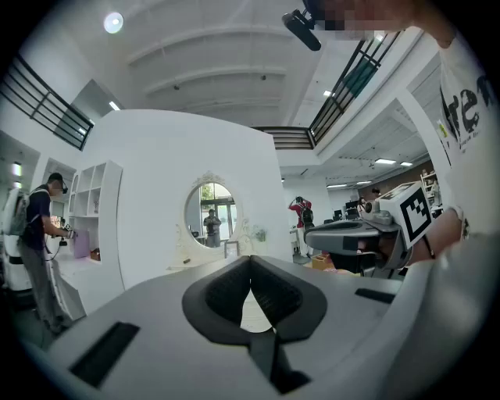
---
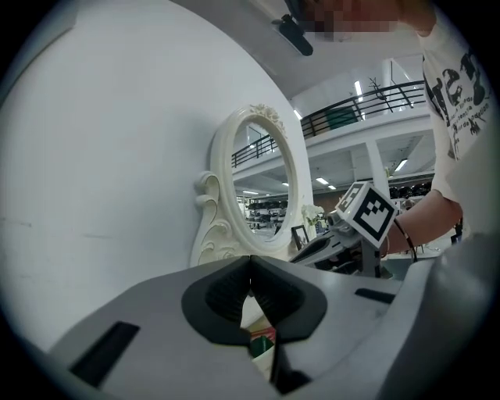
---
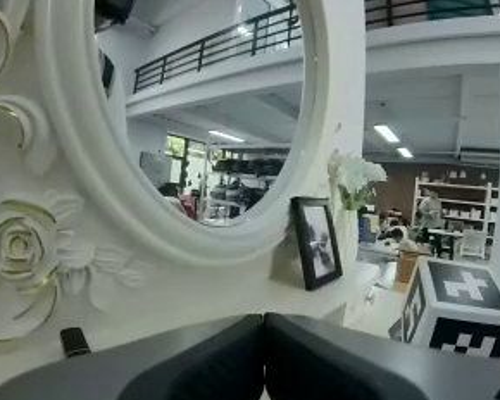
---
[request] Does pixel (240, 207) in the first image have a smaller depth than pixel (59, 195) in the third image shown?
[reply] No.
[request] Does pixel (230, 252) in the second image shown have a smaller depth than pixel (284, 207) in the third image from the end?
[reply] Yes.
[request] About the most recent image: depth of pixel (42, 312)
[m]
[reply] 0.181 meters.
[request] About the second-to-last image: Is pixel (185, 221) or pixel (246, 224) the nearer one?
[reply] Pixel (185, 221).
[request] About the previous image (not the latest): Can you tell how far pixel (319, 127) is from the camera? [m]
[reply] 2.846 meters.
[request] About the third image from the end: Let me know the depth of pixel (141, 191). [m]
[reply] 1.078 meters.
